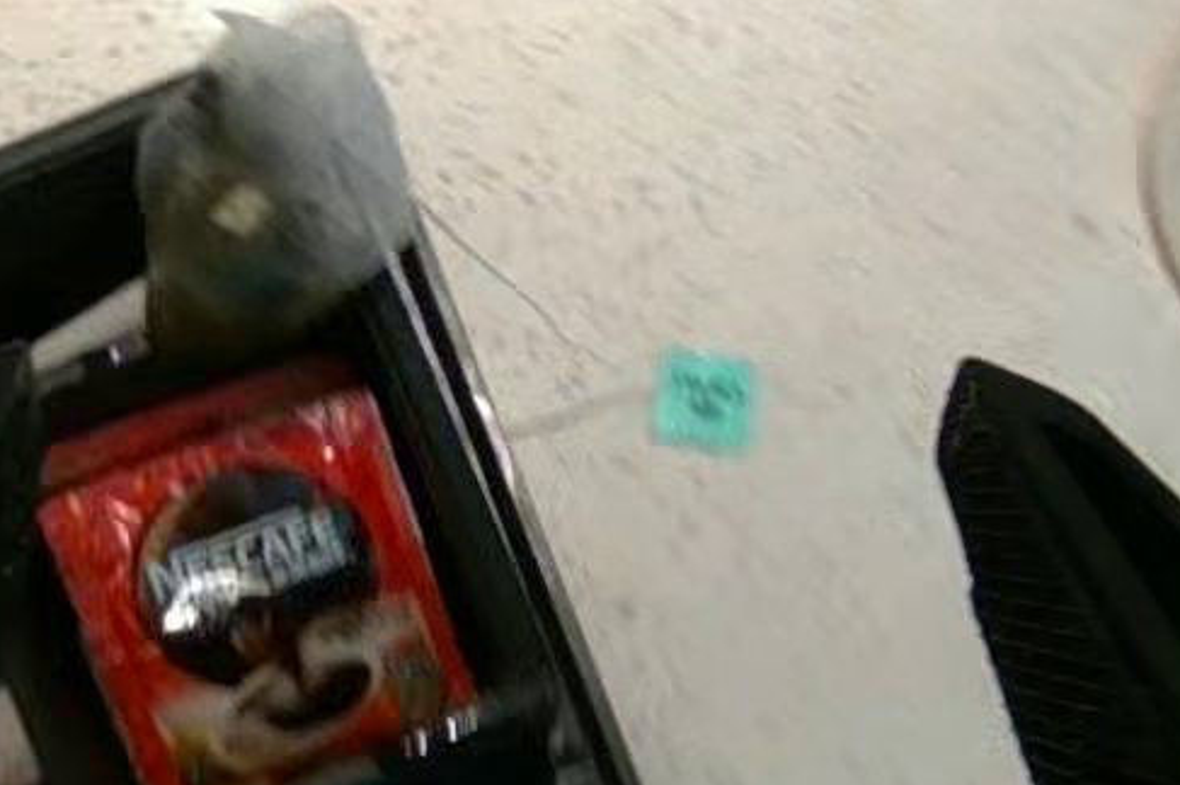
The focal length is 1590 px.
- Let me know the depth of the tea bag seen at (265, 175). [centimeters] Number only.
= 24.2
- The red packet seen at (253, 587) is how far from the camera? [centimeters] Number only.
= 29.2
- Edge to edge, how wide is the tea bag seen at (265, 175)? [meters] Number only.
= 0.042
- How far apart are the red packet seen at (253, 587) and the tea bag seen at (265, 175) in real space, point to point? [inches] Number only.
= 3.3
